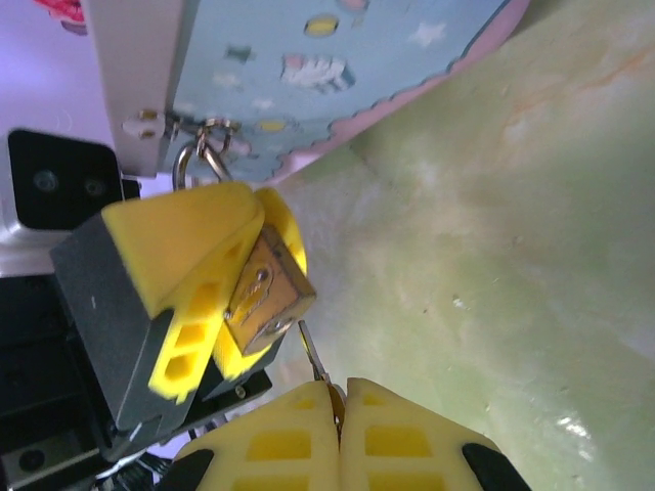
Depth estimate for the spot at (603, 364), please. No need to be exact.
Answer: ~78mm
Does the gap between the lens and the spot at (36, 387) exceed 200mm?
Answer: no
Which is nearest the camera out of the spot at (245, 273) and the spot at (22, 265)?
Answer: the spot at (245, 273)
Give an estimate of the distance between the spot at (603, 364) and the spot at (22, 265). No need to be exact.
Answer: ~190mm
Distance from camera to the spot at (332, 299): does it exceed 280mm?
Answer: no
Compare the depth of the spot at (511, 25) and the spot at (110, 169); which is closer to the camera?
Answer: the spot at (511, 25)
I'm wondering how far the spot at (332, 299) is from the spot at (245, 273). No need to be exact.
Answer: ~79mm
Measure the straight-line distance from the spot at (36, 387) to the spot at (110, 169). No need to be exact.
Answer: ~95mm
